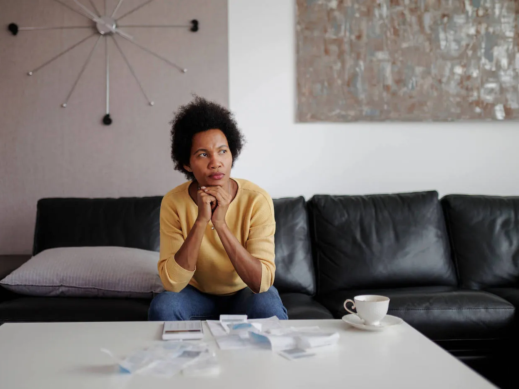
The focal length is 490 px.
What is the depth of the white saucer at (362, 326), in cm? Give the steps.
Edge pixels: (342, 320), (403, 321)
True size: about 16.2 cm
Size in pixels = sqrt((403 - 342)^2 + (321 - 320)^2) = 61 px
Depth = focal length * true size / size in pixels = 490 * 16.2 / 61 = 130.1 cm
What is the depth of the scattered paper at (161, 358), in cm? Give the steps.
Edge pixels: (101, 351), (213, 352)
True size: about 23.3 cm
Size in pixels = sqrt((213 - 101)^2 + (352 - 351)^2) = 112 px
Depth = focal length * true size / size in pixels = 490 * 23.3 / 112 = 101.9 cm
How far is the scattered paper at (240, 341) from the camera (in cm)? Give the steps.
Edge pixels: (216, 341), (270, 341)
True size: about 12.5 cm
Size in pixels = 270 - 216 = 54 px
Depth = focal length * true size / size in pixels = 490 * 12.5 / 54 = 113.4 cm
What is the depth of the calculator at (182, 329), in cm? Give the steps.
Edge pixels: (162, 331), (202, 329)
True size: about 10.0 cm
Size in pixels = sqrt((202 - 162)^2 + (331 - 329)^2) = 40 px
Depth = focal length * true size / size in pixels = 490 * 10.0 / 40 = 122.5 cm
